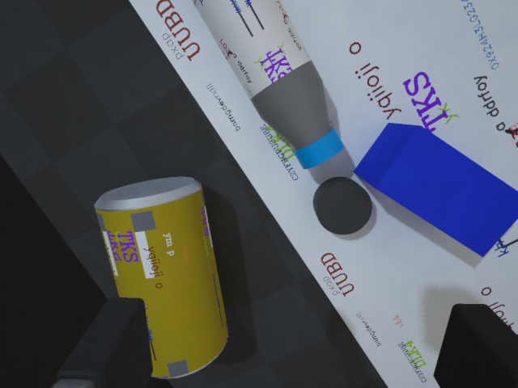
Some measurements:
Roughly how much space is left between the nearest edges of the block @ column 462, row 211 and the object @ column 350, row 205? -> 0.2 in
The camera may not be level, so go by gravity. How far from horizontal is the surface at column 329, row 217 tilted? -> 0°
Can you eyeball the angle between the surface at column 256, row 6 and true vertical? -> 73°
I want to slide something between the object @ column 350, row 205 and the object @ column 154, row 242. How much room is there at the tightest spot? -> 2.9 in
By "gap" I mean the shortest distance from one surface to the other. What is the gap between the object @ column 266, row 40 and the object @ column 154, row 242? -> 2.3 in
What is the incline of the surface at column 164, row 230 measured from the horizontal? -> 29°
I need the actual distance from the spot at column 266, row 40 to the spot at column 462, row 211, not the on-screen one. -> 5.8 in
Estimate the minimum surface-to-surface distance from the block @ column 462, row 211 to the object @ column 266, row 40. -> 0.9 in
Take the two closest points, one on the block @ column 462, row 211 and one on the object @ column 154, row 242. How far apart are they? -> 4.1 in
